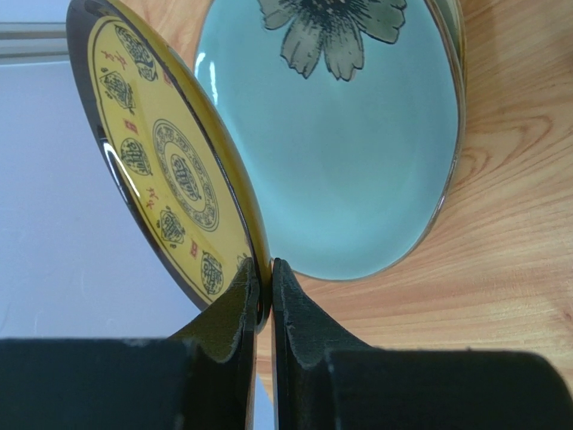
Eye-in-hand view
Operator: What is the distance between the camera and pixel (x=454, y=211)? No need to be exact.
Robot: 220 millimeters
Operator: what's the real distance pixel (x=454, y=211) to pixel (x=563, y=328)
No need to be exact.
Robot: 78 millimeters
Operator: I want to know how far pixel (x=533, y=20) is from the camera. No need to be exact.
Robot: 169 millimeters
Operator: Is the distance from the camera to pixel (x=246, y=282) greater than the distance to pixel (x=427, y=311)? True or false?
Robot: false
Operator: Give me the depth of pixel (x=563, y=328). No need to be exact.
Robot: 201 millimeters
